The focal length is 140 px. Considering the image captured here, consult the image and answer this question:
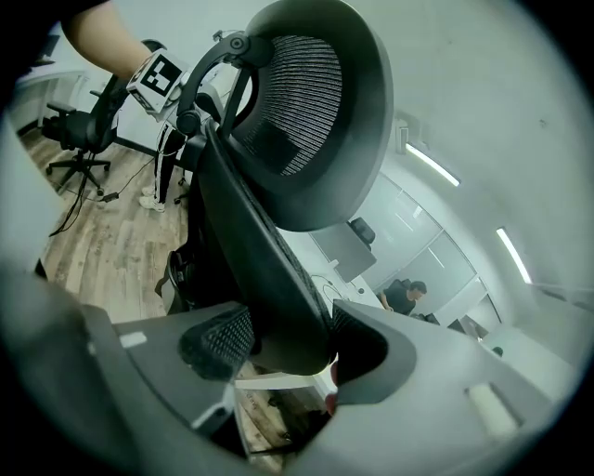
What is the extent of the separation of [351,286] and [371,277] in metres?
2.135

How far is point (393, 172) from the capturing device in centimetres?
266.8

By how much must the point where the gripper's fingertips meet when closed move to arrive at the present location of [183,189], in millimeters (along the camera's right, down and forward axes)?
(-1390, -610, 1284)

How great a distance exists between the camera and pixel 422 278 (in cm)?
207.2

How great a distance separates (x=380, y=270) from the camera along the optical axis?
2548 millimetres

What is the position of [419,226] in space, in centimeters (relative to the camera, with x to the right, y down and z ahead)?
(239.3, -16.7, 224.0)

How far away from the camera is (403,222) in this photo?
2437mm

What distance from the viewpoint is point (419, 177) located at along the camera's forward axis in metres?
2.313

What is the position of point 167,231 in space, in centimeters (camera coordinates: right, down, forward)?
(-113.5, -3.4, 96.4)

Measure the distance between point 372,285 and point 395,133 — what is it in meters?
3.179

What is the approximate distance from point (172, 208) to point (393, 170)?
396.3 cm

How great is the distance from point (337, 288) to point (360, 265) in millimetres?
213

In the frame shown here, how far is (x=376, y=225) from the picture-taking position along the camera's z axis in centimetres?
273.0

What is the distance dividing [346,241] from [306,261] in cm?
33.5

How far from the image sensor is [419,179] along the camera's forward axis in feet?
7.590

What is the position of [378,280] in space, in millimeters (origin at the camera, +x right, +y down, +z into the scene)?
(1619, 914, 2532)

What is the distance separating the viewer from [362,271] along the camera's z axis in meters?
0.789

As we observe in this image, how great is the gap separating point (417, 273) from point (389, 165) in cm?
241.4

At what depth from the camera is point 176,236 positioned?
1006 mm
